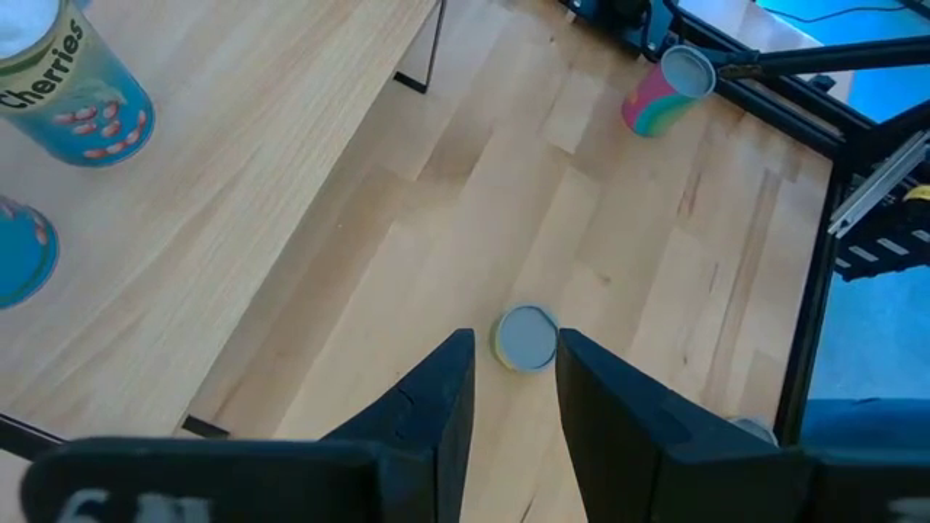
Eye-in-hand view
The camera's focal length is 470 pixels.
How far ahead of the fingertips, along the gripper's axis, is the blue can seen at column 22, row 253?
Approx. 14.3 cm
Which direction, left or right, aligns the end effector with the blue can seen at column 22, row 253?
Left
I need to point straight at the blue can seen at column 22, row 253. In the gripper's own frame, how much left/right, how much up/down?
Left 25.3 cm, then down 2.4 cm
